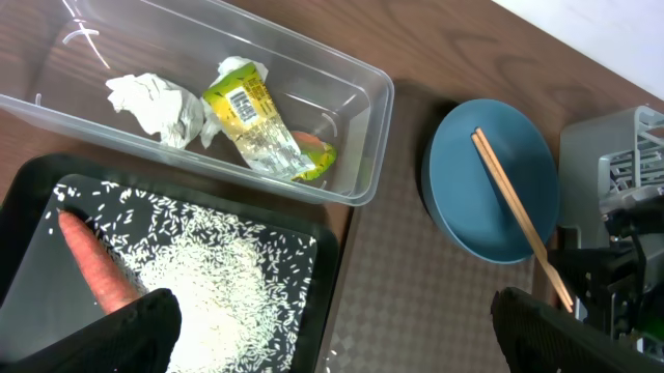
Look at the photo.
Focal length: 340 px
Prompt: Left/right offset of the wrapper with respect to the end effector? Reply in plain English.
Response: Roughly 75 mm to the left for the wrapper.

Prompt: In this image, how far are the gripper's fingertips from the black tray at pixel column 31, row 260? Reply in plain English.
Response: 318 mm.

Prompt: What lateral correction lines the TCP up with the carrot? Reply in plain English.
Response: 203 mm to the left.

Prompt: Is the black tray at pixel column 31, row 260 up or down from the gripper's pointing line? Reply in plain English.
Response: Go down.

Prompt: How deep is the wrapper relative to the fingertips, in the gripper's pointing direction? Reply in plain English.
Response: 240 mm forward.

